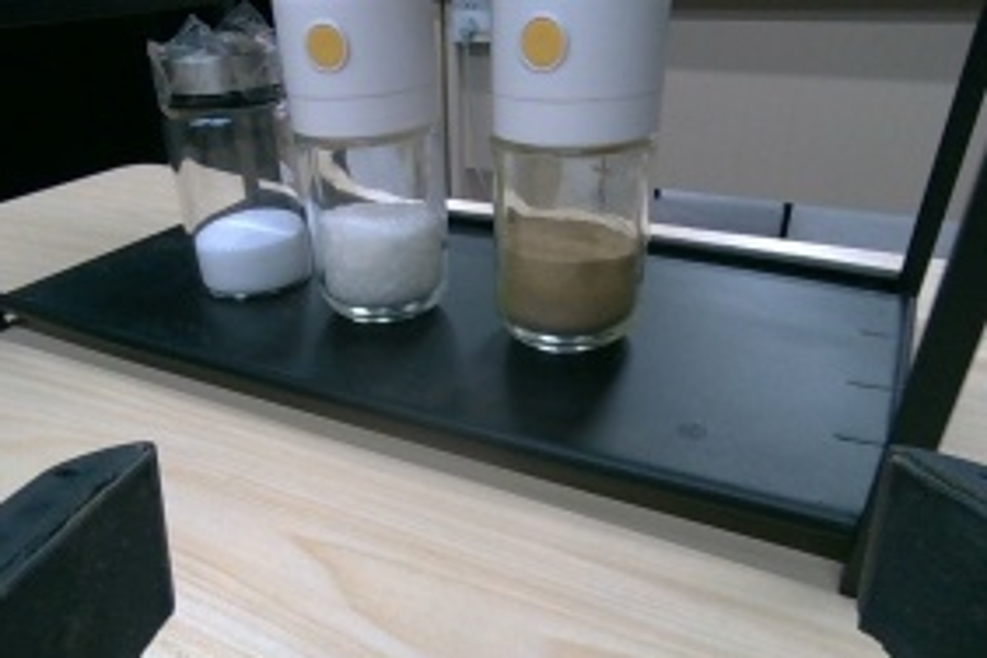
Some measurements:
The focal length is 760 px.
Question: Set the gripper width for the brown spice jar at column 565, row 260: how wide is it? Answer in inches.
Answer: 2.1

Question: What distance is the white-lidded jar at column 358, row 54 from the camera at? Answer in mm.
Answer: 269

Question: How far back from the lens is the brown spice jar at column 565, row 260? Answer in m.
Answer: 0.277

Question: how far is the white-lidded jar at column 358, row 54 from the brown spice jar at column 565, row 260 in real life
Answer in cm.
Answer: 10.4

